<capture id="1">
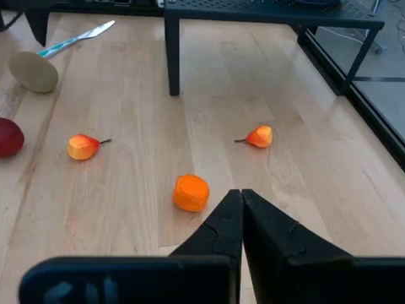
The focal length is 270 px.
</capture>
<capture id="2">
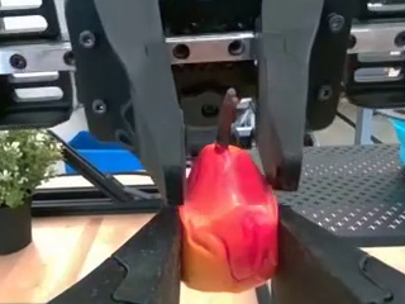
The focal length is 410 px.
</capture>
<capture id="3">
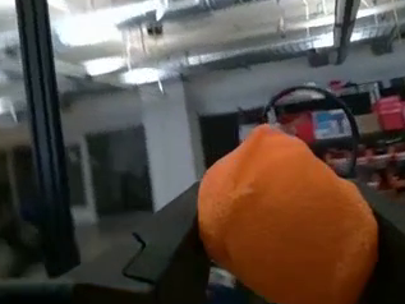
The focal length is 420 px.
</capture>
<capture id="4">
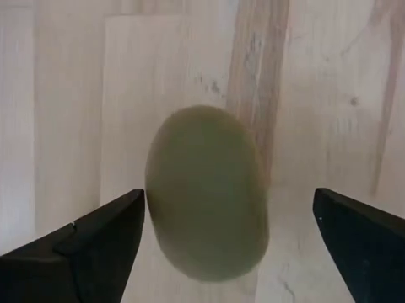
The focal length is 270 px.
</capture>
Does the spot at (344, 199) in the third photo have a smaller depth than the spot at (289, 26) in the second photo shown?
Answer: yes
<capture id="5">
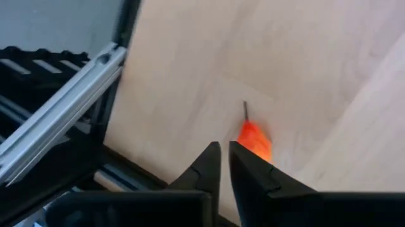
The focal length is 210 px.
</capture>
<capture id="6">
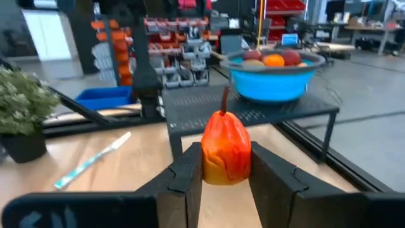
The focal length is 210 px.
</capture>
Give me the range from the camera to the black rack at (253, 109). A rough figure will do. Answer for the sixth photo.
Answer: 39 cm
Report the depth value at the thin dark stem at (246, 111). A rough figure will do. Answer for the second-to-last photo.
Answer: 17 cm
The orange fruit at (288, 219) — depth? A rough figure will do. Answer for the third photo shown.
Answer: 8 cm
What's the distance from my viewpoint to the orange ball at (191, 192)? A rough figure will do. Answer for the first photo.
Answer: 29 cm
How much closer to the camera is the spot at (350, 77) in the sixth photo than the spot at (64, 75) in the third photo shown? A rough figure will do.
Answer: 109 cm
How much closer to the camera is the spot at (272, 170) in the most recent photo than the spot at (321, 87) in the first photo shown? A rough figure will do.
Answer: 44 cm
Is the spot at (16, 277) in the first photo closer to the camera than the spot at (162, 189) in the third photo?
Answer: yes
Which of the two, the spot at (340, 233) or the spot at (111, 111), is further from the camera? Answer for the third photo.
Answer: the spot at (111, 111)
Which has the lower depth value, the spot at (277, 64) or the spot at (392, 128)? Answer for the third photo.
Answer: the spot at (392, 128)
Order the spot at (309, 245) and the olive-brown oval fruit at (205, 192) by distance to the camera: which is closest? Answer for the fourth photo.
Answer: the olive-brown oval fruit at (205, 192)
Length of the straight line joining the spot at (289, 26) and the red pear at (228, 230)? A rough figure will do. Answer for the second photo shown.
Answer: 7 cm
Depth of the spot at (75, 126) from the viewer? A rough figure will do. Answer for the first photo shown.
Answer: 38 cm
